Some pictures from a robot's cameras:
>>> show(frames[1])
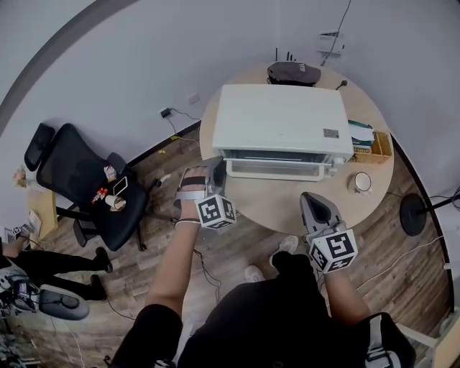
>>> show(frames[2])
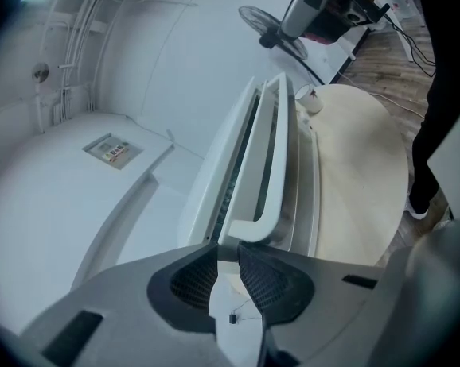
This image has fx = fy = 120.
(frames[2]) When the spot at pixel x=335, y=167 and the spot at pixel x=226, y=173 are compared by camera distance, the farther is the spot at pixel x=335, y=167.
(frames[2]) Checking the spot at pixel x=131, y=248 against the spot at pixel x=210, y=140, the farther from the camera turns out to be the spot at pixel x=210, y=140.
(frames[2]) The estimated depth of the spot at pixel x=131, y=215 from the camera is 78.6 centimeters.
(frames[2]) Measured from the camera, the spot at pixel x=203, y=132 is 142.9 centimeters away.
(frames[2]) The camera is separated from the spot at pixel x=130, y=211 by 79.6 centimeters.
